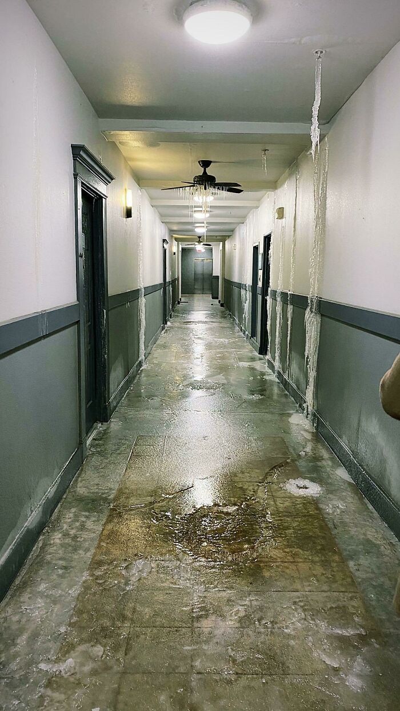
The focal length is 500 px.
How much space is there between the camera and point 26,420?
7.25 feet

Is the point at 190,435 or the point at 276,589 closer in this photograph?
the point at 276,589

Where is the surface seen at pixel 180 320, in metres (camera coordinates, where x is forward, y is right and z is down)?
(12.32, -0.47, -0.84)

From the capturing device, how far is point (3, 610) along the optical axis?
1.84 meters

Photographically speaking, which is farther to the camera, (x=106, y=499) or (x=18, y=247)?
(x=106, y=499)

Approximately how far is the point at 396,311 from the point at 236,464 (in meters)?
1.40

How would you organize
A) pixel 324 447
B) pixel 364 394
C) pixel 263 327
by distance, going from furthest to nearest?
pixel 263 327 → pixel 324 447 → pixel 364 394

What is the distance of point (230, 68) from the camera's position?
283cm

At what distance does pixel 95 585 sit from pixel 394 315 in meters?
1.81

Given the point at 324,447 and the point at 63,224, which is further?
the point at 324,447

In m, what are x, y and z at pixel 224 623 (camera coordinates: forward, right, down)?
(1.79, 0.09, 0.95)

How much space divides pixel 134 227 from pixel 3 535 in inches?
173

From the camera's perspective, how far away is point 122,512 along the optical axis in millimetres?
2592

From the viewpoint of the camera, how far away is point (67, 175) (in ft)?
9.49

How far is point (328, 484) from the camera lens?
9.69 ft

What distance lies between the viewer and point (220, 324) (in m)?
11.7

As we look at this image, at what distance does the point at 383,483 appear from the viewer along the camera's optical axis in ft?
8.45

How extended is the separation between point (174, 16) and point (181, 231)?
1150 cm

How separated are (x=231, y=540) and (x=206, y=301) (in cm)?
1744

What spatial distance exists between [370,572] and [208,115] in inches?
122

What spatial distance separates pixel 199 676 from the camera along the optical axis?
156 centimetres

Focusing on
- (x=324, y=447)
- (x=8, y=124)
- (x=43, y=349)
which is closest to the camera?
(x=8, y=124)

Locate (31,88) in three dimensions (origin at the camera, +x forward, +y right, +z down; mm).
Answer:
(2229, -745, -1179)
